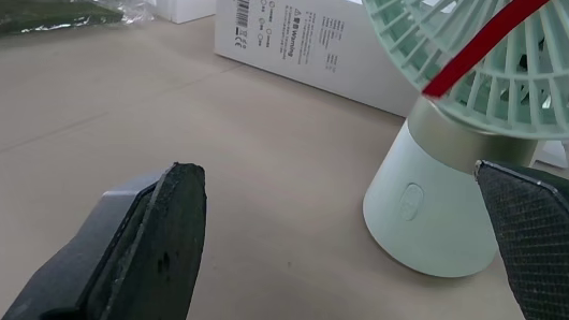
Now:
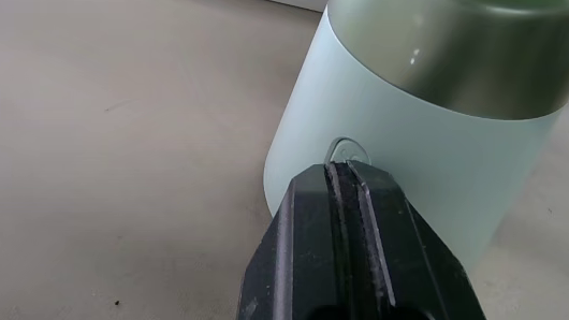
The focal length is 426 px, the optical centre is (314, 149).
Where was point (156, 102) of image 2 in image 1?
[309, 167]
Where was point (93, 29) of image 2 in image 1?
[274, 118]
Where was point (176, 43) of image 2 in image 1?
[320, 132]
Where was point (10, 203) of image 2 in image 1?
[241, 207]
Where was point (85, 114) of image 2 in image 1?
[272, 168]
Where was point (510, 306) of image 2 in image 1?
[500, 315]
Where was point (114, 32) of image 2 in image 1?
[285, 122]
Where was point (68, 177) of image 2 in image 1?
[266, 200]
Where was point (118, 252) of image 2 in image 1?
[290, 240]
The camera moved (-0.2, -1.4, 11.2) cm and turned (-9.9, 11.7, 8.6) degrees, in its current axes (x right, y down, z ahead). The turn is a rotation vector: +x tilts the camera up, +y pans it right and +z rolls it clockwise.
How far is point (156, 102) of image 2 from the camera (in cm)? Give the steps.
In image 1: (309, 167)
Lens distortion: small
Without the rotation = (309, 167) rotated by (9.9, -11.7, -8.6) degrees = (218, 100)
Parallax in x = 218 - 156 = 62 px
Pixels from centre = 218 - 314 = -96 px
Depth = (focal length * move right - pixels from centre * move ahead) / parallax = (426 * (-0.2) - (-96) * 11.2) / 62 = (-85.2 - (-1075.2)) / 62 = 990 / 62 = 16.0 cm
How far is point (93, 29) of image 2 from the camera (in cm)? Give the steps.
In image 1: (274, 118)
Lens distortion: small
Without the rotation = (274, 118) rotated by (9.9, -11.7, -8.6) degrees = (171, 53)
Parallax in x = 171 - 93 = 78 px
Pixels from centre = 171 - 314 = -143 px
Depth = (focal length * move right - pixels from centre * move ahead) / parallax = (426 * (-0.2) - (-143) * 11.2) / 78 = (-85.2 - (-1601.6)) / 78 = 1516.4 / 78 = 19.4 cm
